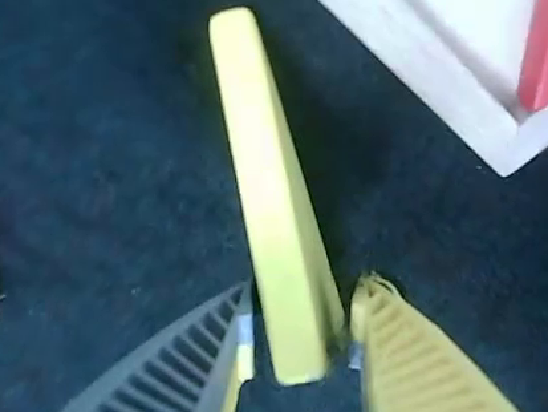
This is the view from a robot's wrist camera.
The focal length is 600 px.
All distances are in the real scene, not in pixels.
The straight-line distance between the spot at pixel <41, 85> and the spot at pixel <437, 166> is 8.2 centimeters.
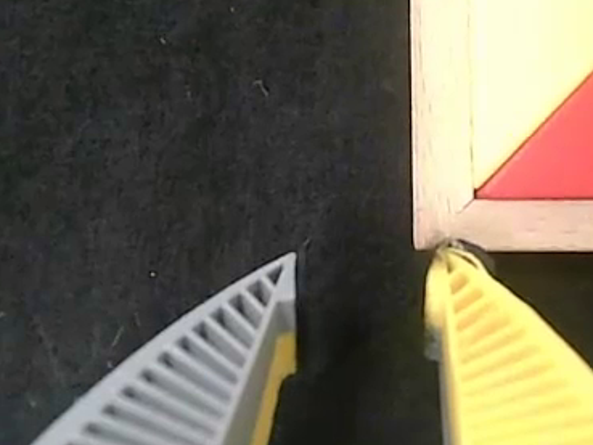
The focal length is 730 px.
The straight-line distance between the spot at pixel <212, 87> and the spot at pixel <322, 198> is 3.0 centimeters.
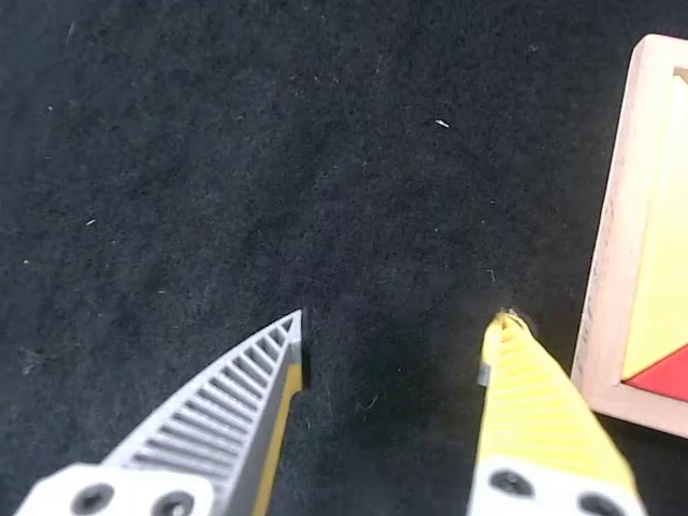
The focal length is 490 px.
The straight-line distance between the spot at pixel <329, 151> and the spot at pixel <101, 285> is 8.6 centimeters.
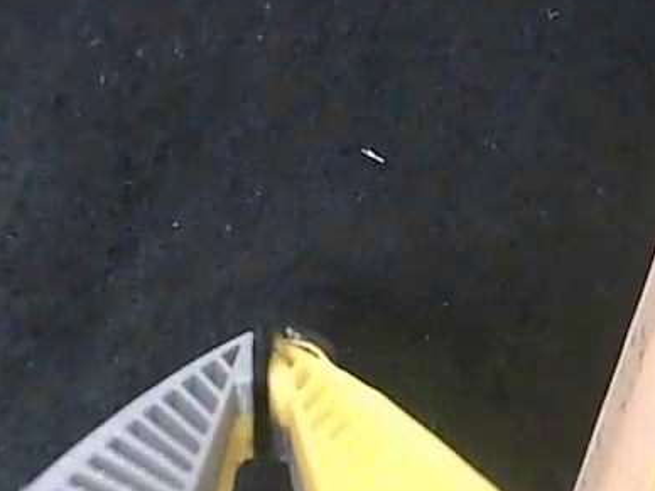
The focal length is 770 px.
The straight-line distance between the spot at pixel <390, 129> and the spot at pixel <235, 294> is 4.1 centimeters.
